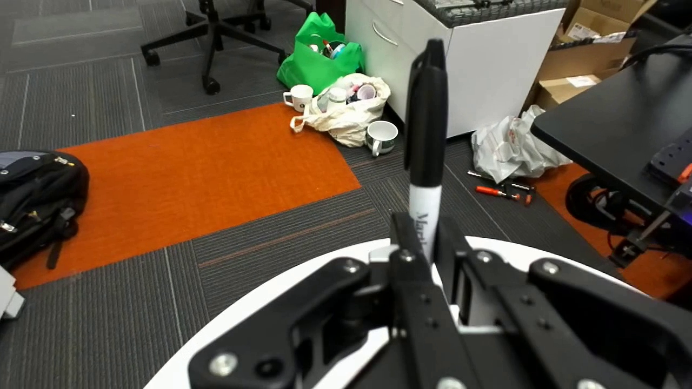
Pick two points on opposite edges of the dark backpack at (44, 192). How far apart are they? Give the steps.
Real size ≈ 29.3 cm
Endpoints: (44, 151), (44, 246)
Size in the image = 246 - 151 = 95 px
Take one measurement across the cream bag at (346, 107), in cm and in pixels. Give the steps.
Real size ≈ 37.2 cm
Endpoints: (291, 92), (380, 117)
Size in the image = √((380 - 291)² + (117 - 92)²) = 92 px
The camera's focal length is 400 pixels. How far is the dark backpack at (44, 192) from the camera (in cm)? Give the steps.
Distance from the camera = focal length × real size / size in the image = 400 × 29.3 / 95 = 123.4 cm
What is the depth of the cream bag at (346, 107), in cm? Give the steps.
Distance from the camera = focal length × real size / size in the image = 400 × 37.2 / 92 = 161.7 cm
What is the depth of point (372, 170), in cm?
146.6
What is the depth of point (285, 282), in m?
0.382
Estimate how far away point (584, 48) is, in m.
1.496
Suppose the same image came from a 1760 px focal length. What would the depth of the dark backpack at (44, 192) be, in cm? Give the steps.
Distance from the camera = focal length × real size / size in the image = 1760 × 29.3 / 95 = 542.8 cm
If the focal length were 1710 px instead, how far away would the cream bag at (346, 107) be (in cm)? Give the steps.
Distance from the camera = focal length × real size / size in the image = 1710 × 37.2 / 92 = 691.4 cm
